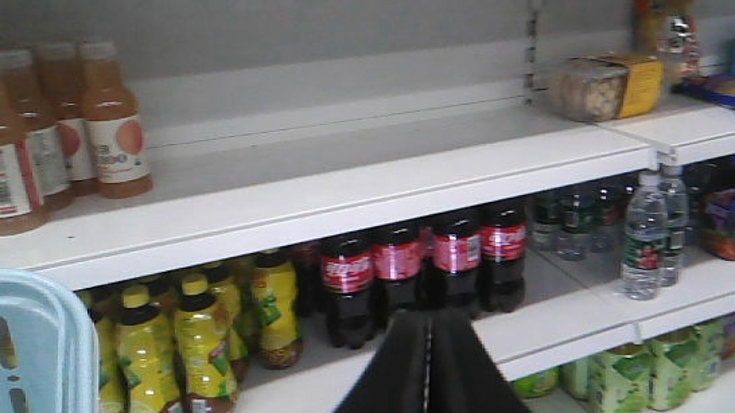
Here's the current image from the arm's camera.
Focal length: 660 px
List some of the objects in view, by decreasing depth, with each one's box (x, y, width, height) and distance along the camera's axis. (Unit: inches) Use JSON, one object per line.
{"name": "clear water bottle", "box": [530, 190, 30, 60], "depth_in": 51.7}
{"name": "clear water bottle", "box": [556, 184, 39, 77], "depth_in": 50.6}
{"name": "yellow box", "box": [598, 54, 66, 64], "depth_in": 43.5}
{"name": "clear water bottle", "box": [660, 164, 29, 123], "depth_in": 43.5}
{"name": "clear water bottle", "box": [622, 171, 46, 129], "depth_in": 43.4}
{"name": "dark soda bottle", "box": [478, 198, 48, 114], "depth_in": 41.8}
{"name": "dark soda bottle", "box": [428, 207, 53, 110], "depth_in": 40.7}
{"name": "dark soda bottle", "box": [289, 239, 34, 78], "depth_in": 40.4}
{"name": "dark soda bottle", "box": [372, 221, 52, 109], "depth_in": 39.9}
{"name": "dark soda bottle", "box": [320, 231, 56, 117], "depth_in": 38.9}

